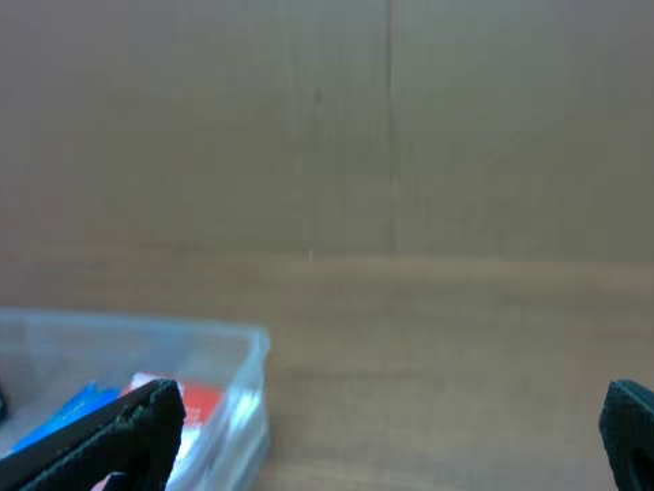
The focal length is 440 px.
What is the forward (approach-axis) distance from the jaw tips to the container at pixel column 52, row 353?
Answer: Around 23.0 centimeters to go.
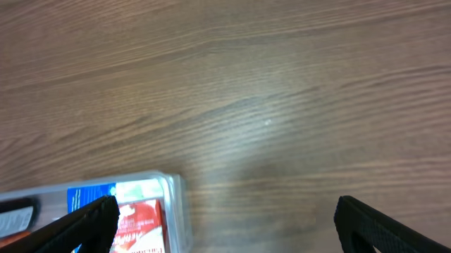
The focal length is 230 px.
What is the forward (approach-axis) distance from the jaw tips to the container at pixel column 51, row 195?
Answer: Around 21.5 centimeters to go.
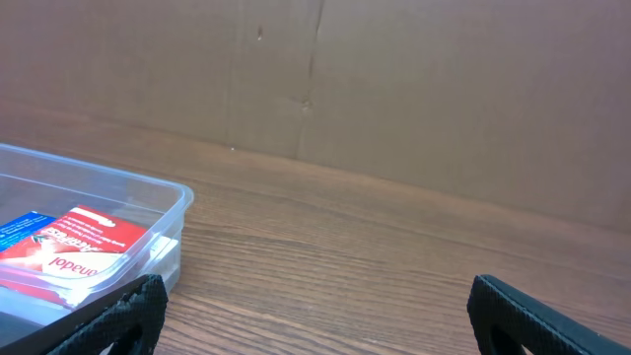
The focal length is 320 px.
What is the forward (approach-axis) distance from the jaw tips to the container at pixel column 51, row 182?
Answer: Around 21.5 centimeters to go.
